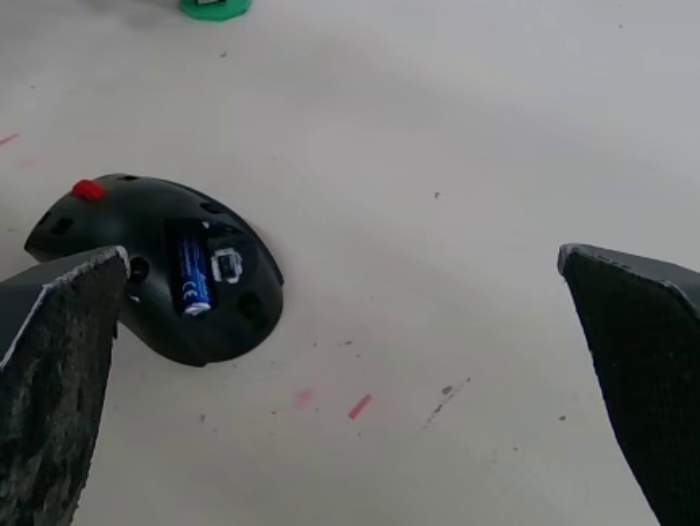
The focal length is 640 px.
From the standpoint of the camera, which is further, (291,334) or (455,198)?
(455,198)

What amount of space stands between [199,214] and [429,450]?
0.115 meters

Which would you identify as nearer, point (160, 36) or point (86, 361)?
point (86, 361)

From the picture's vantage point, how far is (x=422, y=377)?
0.226 metres

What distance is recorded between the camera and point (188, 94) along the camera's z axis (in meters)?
0.331

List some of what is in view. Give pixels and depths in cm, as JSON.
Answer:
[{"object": "blue battery", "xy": [189, 275], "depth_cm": 21.8}]

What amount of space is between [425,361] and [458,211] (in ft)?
0.265

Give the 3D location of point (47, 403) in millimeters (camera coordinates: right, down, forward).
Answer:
(-34, 16, 68)

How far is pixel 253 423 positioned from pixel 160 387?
1.37 inches

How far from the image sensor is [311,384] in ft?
0.723

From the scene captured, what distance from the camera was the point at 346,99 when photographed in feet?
1.103

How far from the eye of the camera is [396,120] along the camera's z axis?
32.5 centimetres

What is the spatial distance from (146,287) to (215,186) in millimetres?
83

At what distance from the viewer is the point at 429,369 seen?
9.00 inches

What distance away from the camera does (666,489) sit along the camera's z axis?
8.2cm

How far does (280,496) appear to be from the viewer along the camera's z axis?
0.635 feet

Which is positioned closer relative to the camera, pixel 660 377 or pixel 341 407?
pixel 660 377

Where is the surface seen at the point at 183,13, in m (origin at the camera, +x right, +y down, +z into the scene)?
(-0.108, -0.162, 0.391)
